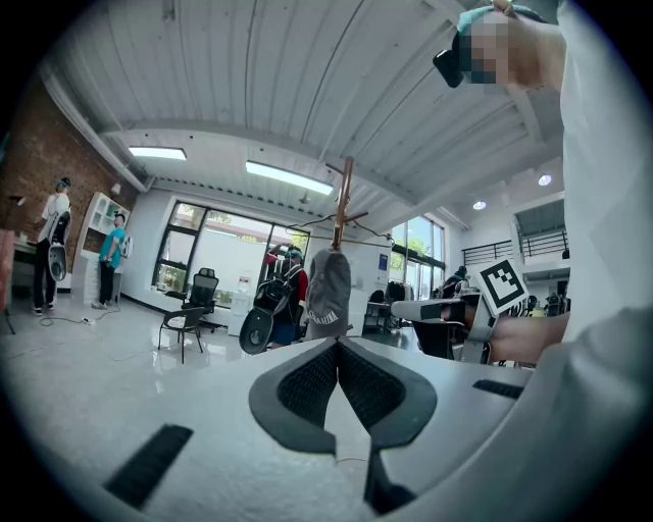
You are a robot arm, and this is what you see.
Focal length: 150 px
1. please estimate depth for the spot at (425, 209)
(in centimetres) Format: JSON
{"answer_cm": 232.8}
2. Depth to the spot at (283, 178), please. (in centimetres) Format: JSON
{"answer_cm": 188.6}
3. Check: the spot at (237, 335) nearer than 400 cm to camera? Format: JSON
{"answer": true}
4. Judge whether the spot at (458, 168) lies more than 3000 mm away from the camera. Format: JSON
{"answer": false}
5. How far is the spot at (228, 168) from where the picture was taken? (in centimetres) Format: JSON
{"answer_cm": 226.6}
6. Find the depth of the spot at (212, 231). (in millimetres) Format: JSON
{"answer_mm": 3062}
